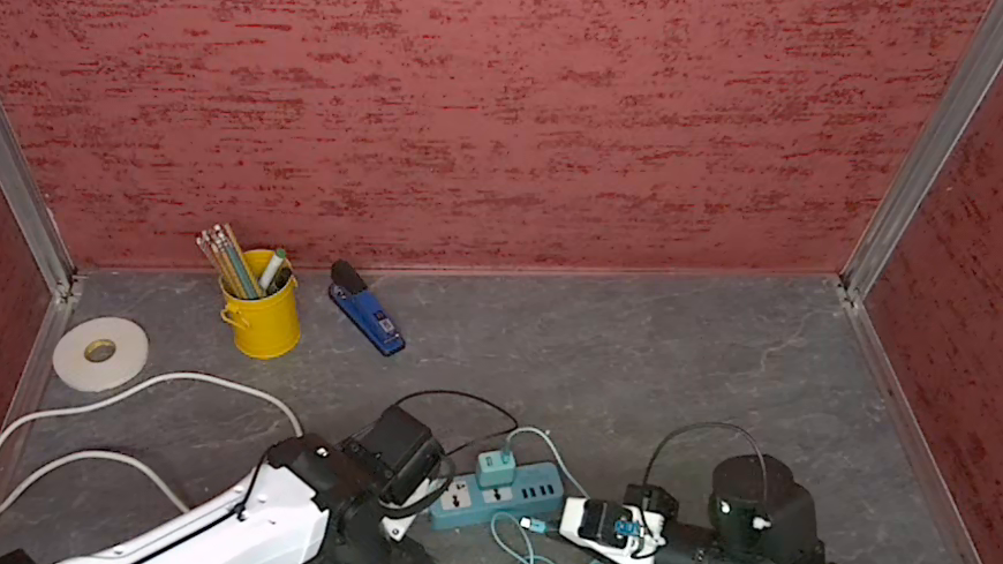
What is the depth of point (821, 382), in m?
1.118
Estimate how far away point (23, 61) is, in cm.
100.0
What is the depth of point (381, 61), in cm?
98.6
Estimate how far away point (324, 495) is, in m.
0.585
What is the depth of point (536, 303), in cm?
120.7
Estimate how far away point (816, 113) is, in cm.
105.4
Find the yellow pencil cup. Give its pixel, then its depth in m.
(265, 324), 1.077 m
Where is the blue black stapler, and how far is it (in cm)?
(346, 287), 117.6 cm
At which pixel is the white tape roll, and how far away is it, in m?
(92, 353), 1.131 m
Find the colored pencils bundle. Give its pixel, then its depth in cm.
(218, 241), 102.3 cm
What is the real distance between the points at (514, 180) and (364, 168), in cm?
20.1
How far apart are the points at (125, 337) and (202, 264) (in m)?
0.197
